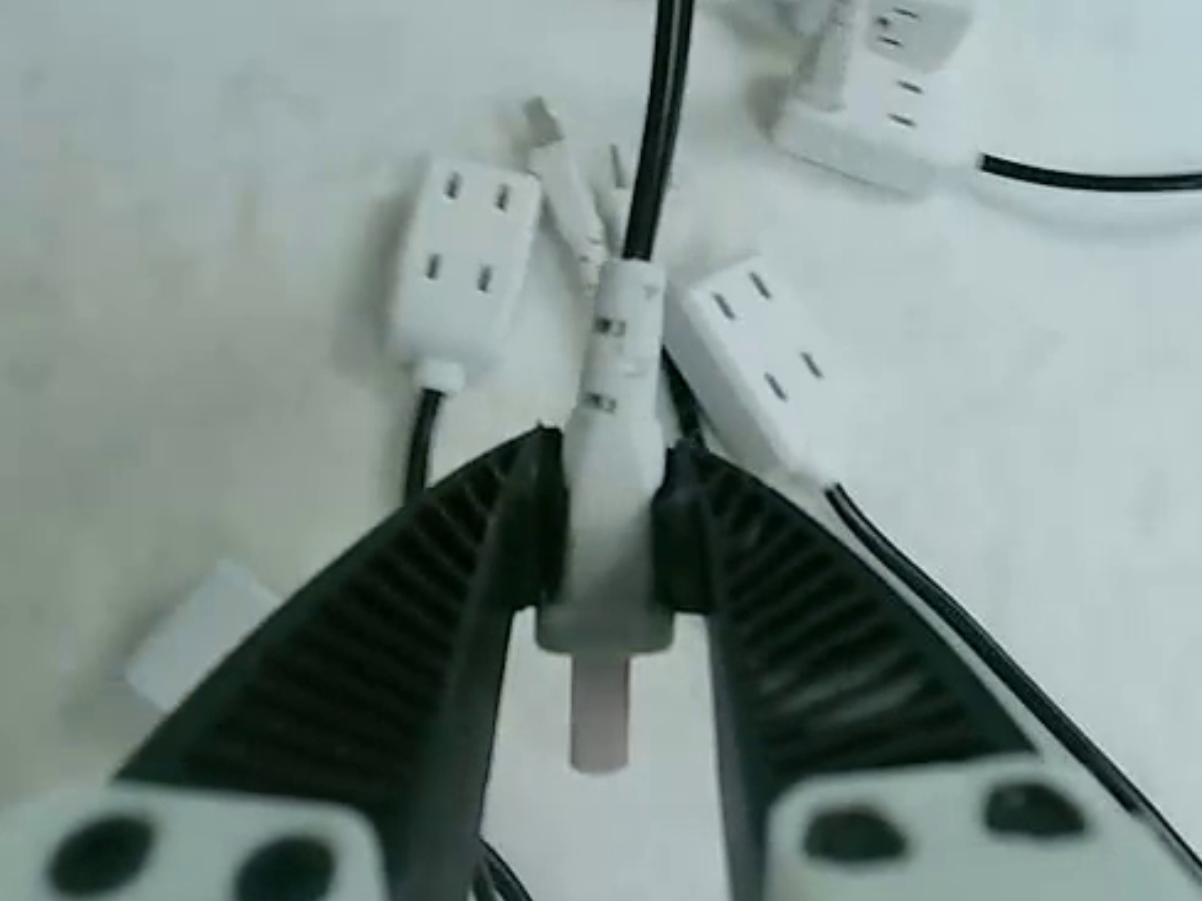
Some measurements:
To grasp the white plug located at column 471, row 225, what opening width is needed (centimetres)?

Just about 2.8 centimetres.

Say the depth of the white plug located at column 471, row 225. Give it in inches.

It's roughly 10.4 inches from the lens.

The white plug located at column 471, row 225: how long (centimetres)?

About 5.6 centimetres, I think.

